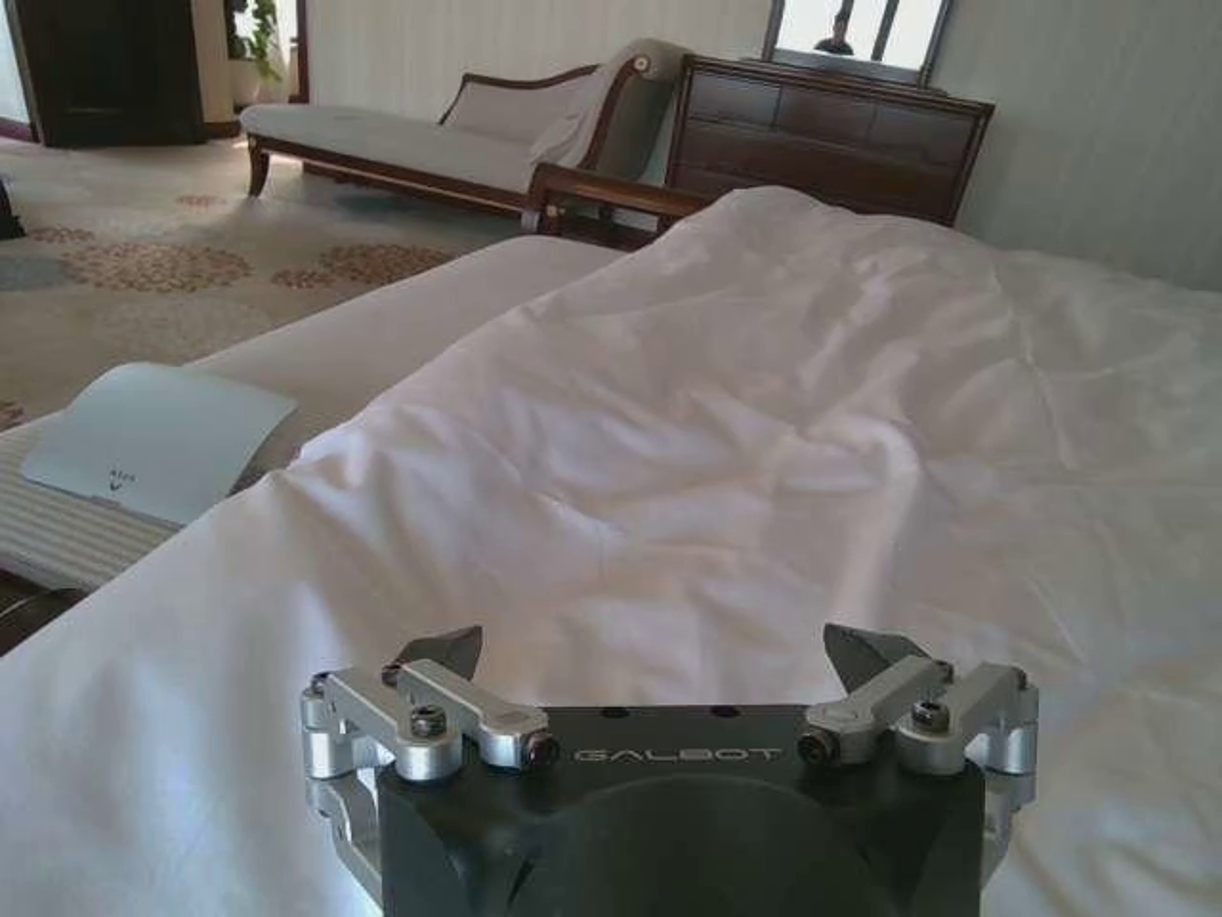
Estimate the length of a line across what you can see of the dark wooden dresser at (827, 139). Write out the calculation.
Real size: about 112.1 cm
Opposite edges: (677, 121), (975, 158)
Size in pixels = sqrt((975 - 677)^2 + (158 - 121)^2) = 300 px
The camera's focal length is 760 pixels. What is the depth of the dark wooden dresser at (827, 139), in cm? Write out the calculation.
Distance from the camera = focal length * real size / size in pixels = 760 * 112.1 / 300 = 284.0 cm
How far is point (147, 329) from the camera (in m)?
2.02
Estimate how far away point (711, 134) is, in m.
2.96
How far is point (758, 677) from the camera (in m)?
0.33
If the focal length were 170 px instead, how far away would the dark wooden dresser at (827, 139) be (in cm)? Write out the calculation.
Distance from the camera = focal length * real size / size in pixels = 170 * 112.1 / 300 = 63.5 cm
